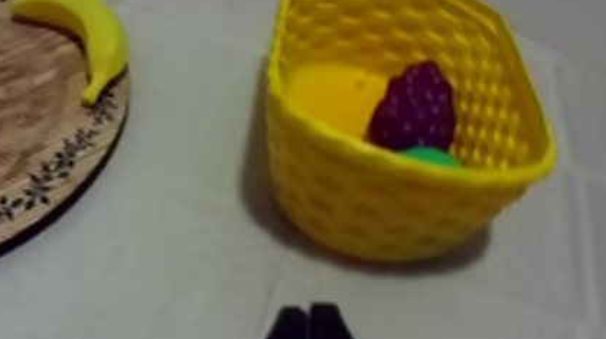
The photo places the basket at (378, 196) at a depth of 0.29 meters.
The distance from the camera to the banana at (90, 28) is 0.39 meters.
Looking at the surface at (246, 159) and the surface at (388, 303), the one further back is the surface at (246, 159).
